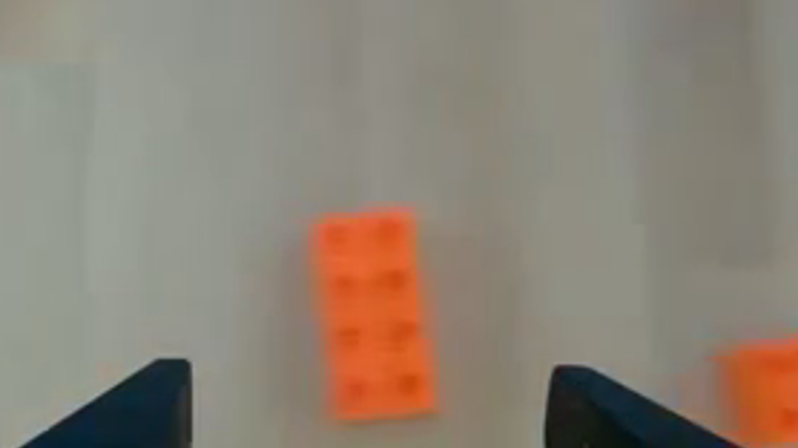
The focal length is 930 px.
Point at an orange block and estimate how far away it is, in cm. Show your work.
Position in the image: (365, 245)
Edge pixels: (360, 215), (386, 417)
Apparent span = sqrt((386 - 360)^2 + (417 - 215)^2) = 204 px
Actual span ≈ 6.3 cm
Distance = focal length * actual span / apparent span = 930 * 6.3 / 204 = 28.7 cm
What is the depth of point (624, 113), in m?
0.32
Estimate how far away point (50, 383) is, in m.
0.30
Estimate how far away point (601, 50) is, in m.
0.33
